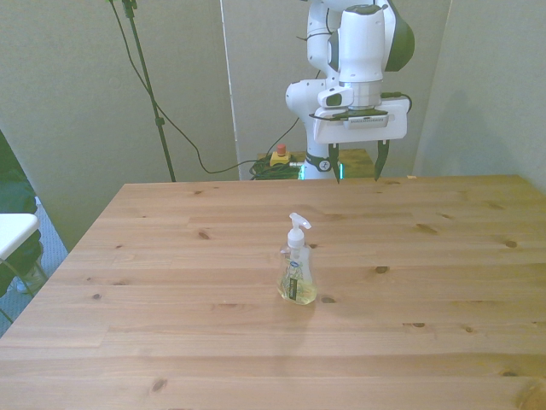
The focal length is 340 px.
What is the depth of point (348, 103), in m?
0.662
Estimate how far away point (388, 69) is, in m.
0.726
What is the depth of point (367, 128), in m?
0.703
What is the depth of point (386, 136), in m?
0.709
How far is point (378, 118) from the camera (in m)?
0.696
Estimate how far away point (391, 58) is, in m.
0.699
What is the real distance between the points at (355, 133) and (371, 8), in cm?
22.9
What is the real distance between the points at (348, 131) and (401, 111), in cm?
11.1
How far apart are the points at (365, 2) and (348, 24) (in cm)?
23.8
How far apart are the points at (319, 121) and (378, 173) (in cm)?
18.4
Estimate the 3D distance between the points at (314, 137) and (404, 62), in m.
0.248
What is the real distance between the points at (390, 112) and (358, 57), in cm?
13.4
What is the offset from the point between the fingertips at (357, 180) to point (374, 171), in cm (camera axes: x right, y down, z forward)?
3.9, -2.1, -0.9
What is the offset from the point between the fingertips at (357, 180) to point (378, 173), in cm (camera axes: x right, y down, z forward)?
4.3, -1.4, -2.1
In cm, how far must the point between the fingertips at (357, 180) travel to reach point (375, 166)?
5.1
